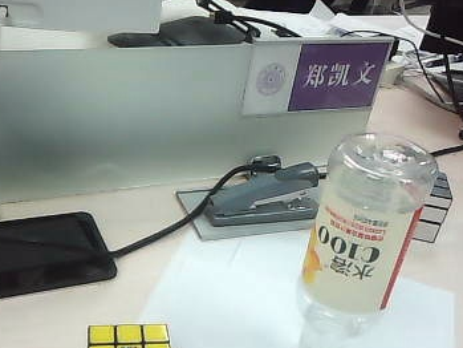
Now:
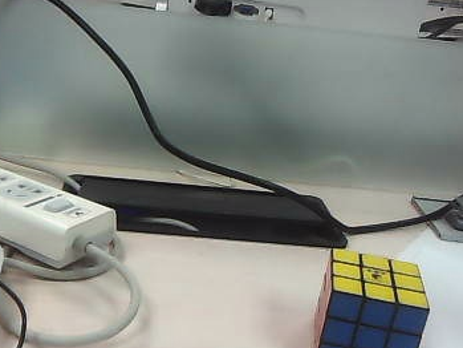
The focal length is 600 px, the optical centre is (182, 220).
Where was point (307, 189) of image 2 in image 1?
[76, 203]
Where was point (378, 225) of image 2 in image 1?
[144, 239]
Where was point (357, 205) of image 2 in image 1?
[126, 213]
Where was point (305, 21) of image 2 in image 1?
[45, 17]
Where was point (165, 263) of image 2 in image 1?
out of view
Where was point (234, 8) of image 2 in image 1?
out of view
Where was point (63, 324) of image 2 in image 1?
out of view
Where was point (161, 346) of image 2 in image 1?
out of view
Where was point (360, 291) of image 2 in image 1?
out of view
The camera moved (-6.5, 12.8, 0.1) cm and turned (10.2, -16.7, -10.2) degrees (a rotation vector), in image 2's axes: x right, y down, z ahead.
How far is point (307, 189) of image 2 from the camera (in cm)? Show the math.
Same point in image 1: (76, 203)
Lens distortion: small
With the camera's turn undone = (76, 203) rotated by (-10.2, 16.7, 10.2) degrees = (247, 307)
Disparity in y = 307 - 189 = 118 px
Pixels from centre = 307 - 220 = 87 px
Depth = (focal length · move down - pixels from centre · move ahead) / disparity = (600 · 12.8 - 87 · 0.1) / 118 = (7680 - 8.7) / 118 = 7671.3 / 118 = 65.0 cm
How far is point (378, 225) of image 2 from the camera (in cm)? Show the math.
Same point in image 1: (144, 239)
Lens distortion: small
With the camera's turn undone = (144, 239) rotated by (-10.2, 16.7, 10.2) degrees = (309, 358)
Disparity in y = 358 - 225 = 133 px
Pixels from centre = 358 - 220 = 138 px
Depth = (focal length · move down - pixels from centre · move ahead) / disparity = (600 · 12.8 - 138 · 0.1) / 133 = (7680 - 13.8) / 133 = 7666.2 / 133 = 57.6 cm
